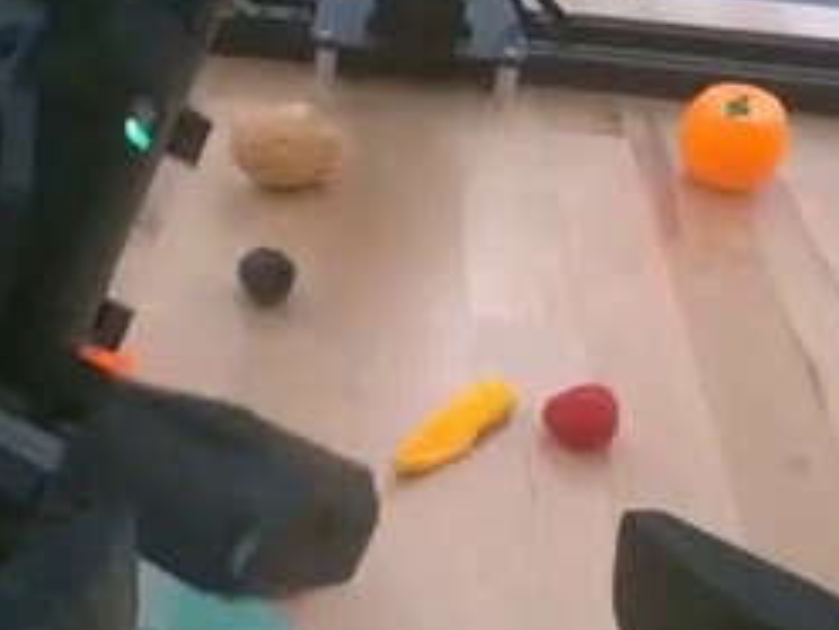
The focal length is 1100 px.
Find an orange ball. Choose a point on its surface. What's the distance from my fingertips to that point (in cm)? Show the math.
Where the fingertips would meet: at (390, 572), depth ~ 10.9 cm
Orange ball: at (735, 130), depth ~ 54.3 cm
Ahead = object depth - fingertip depth = 54.3 - 10.9 = 43.4 cm
Right of the fingertips ~ 21.5 cm
Down from the fingertips ~ -14.6 cm
Distance = sqrt(ahead**2 + right**2 + down**2) = sqrt(43.4**2 + 21.5**2 + (-14.6)**2) = 50.6 cm
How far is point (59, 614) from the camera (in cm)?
7.9
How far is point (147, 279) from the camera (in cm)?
47.6
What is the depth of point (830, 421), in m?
0.428
